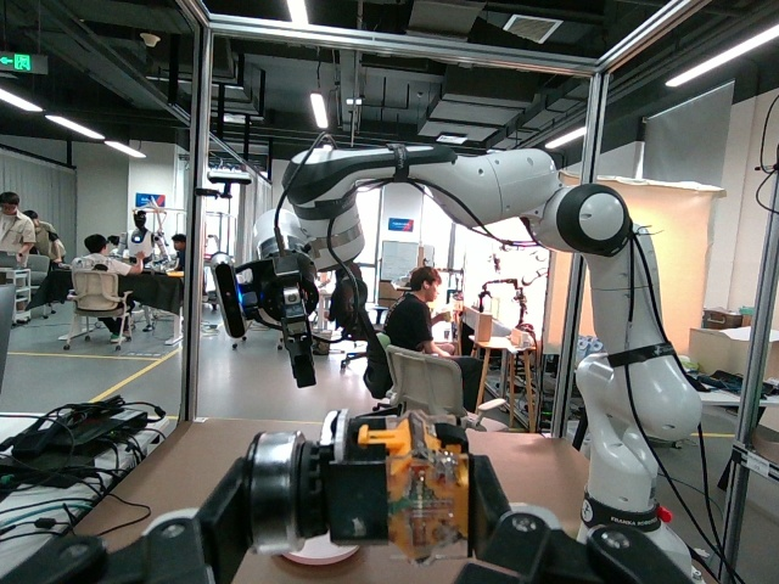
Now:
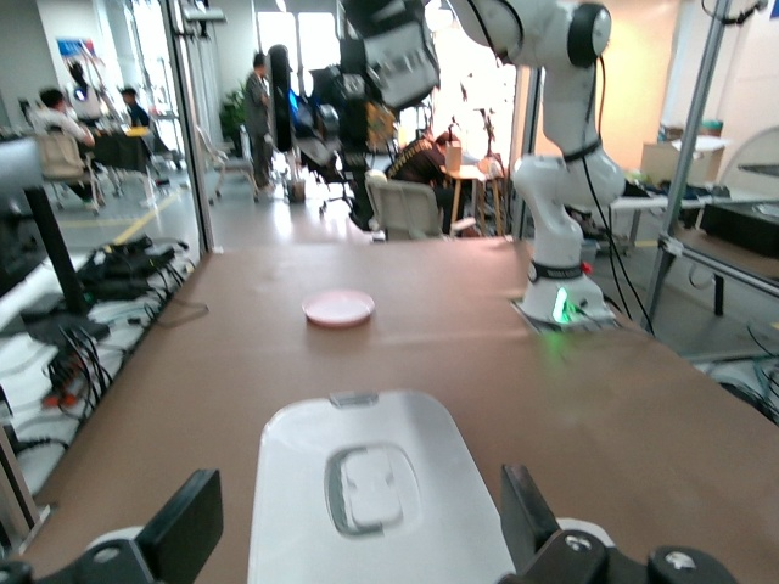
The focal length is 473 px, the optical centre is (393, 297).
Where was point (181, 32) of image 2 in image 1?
[204, 189]
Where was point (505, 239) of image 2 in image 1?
[542, 435]
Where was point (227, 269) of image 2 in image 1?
[199, 448]
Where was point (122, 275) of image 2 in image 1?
[65, 450]
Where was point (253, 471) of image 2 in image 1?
out of view
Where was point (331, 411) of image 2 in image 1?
out of view
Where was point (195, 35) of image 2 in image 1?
[217, 194]
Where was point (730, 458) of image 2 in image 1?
out of view
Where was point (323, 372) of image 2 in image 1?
out of view
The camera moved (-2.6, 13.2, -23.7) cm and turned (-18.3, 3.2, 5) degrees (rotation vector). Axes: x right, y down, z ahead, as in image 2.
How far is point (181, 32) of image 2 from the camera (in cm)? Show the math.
In image 1: (204, 189)
Lens distortion: small
Without the rotation = (204, 189) rotated by (18.3, -3.2, -5) degrees = (127, 28)
Parallax in x = 127 - 181 = -54 px
Pixels from centre = 127 - 393 = -266 px
Depth = (focal length * move right - pixels from centre * move ahead) / parallax = (473 * (-2.6) - (-266) * (-23.7)) / (-54) = (-1229.8 - 6304.2) / (-54) = -7534 / (-54) = 139.5 cm
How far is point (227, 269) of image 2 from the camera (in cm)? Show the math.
In image 1: (199, 448)
Lens distortion: small
Without the rotation = (199, 448) rotated by (18.3, -3.2, -5) degrees = (186, 311)
Parallax in y = 311 - 269 = 42 px
Pixels from centre = 311 - 297 = 14 px
Depth = (focal length * move down - pixels from centre * move ahead) / parallax = (473 * 13.2 - 14 * (-23.7)) / 42 = (6243.6 - (-331.8)) / 42 = 6575.4 / 42 = 156.6 cm
